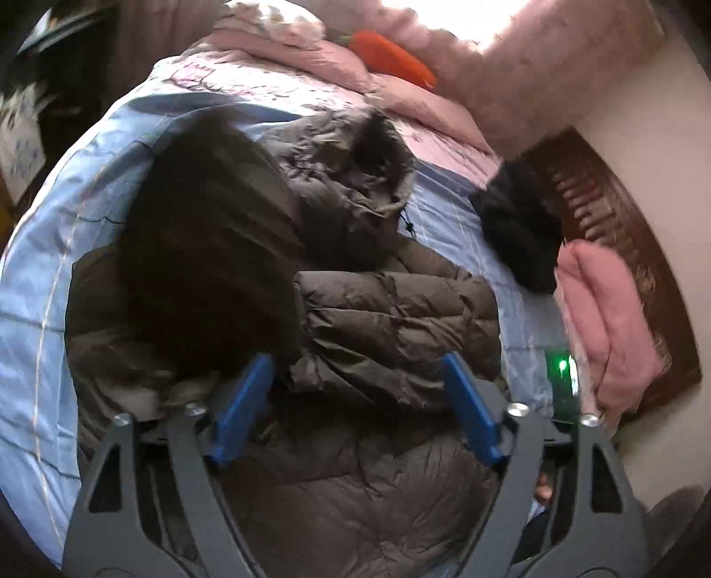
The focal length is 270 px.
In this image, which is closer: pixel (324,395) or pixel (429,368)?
pixel (324,395)
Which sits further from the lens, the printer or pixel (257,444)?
I don't see the printer anywhere in the frame.
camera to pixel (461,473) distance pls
29.3 cm
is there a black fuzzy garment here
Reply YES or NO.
YES
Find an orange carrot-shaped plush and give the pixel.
(391,50)
